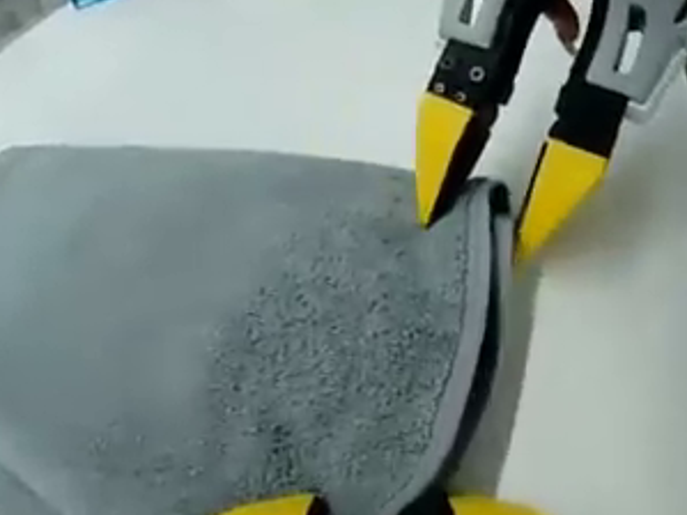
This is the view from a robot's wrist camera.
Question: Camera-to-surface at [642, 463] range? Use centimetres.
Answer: 10.9 centimeters

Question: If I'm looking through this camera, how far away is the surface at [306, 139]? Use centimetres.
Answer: 24.7 centimeters

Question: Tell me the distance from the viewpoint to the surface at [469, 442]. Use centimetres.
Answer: 12.6 centimeters

